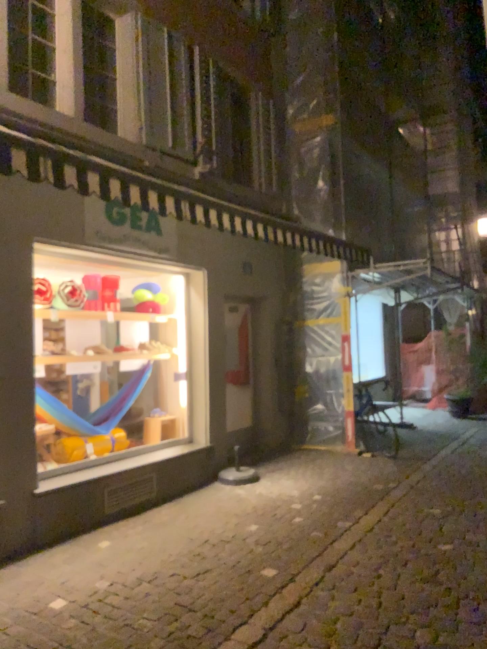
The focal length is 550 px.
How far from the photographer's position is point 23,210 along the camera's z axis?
171 inches

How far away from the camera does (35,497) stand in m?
4.24

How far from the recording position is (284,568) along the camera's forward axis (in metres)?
3.80

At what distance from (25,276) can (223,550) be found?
8.55 feet

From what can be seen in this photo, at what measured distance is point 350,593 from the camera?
11.2 feet

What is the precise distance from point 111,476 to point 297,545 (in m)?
1.74

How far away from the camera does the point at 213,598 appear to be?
338cm

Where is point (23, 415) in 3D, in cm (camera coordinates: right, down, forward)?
(-170, 76, 423)

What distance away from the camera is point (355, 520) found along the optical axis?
467 cm

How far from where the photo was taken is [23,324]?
4281 mm

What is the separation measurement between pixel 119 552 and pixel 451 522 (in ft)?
8.77

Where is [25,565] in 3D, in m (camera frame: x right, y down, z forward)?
(-1.54, 1.76, 3.88)

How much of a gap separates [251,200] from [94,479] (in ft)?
9.10

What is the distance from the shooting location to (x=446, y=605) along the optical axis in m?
3.22

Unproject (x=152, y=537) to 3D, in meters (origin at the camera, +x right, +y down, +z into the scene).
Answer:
(-0.72, 1.76, 4.38)

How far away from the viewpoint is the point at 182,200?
4008mm
